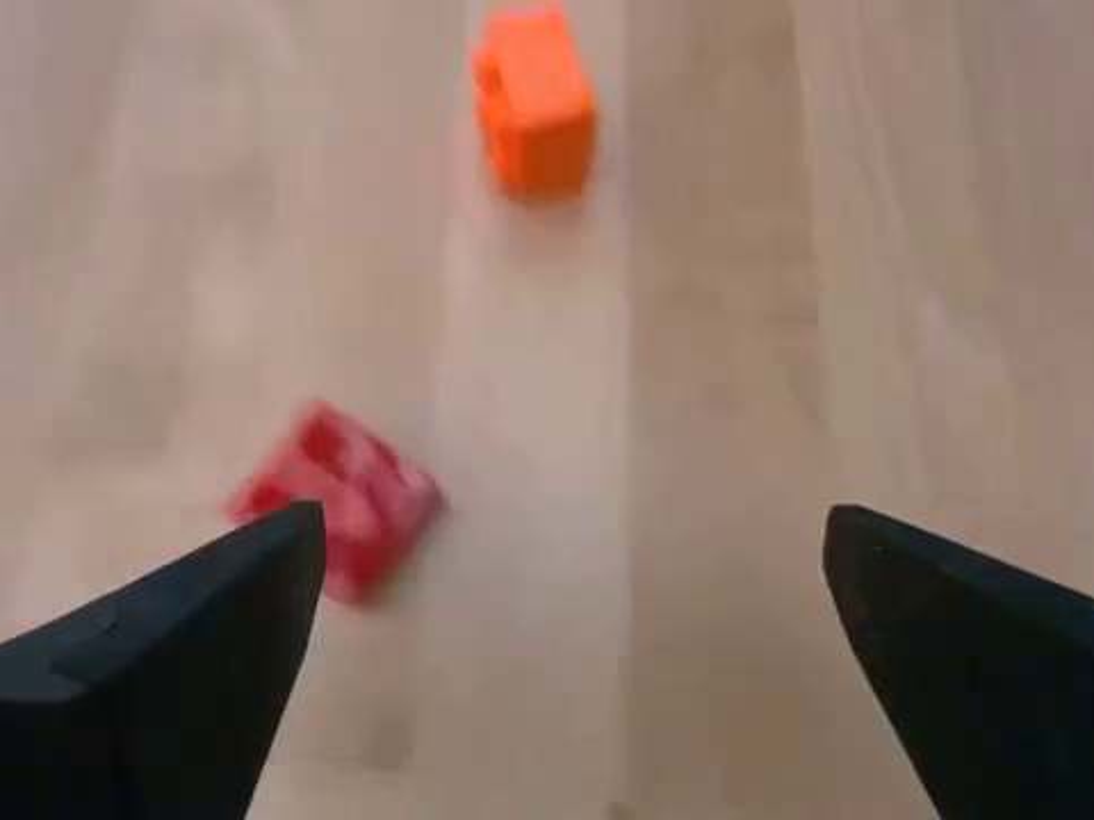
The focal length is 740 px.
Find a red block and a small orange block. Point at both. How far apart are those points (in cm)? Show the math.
Red block: pixel (333, 465), depth ≈ 15.2 cm
Small orange block: pixel (536, 94), depth ≈ 16.7 cm
Offset in the image plane ≈ 9.3 cm
Depth offset = 16.7 - 15.2 = 1.5 cm
Straight-line distance = √(offset in the image plane² + depth offset²) = √(9.3² + 1.5²) = 9.4 cm
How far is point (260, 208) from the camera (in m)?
0.191
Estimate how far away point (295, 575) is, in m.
0.094
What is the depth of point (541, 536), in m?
0.168
